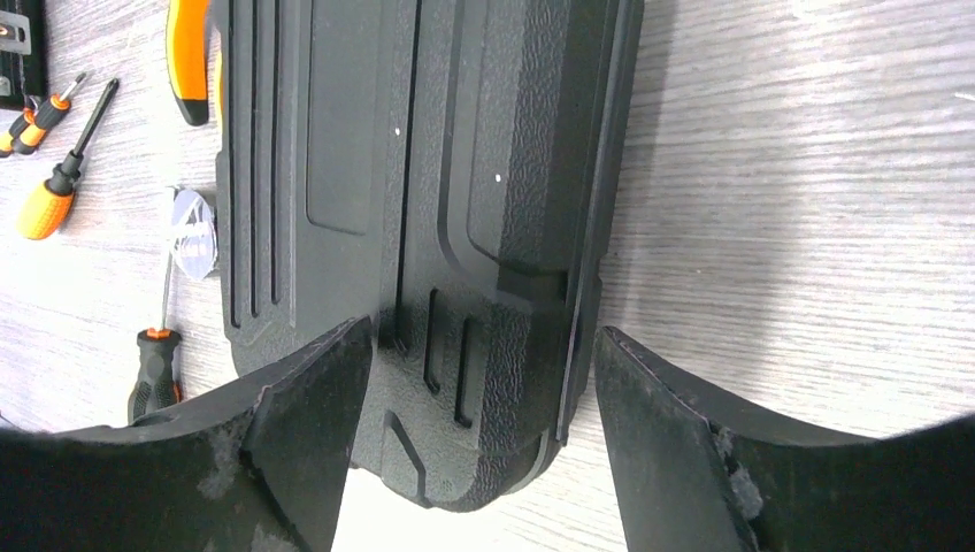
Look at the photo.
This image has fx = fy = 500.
To reach the tool kit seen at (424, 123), what x, y, z offset in cm should be added to the fingertip position? Axes are the camera's: x right, y down, z forward.
Answer: (-1.5, -5.9, -1.3)
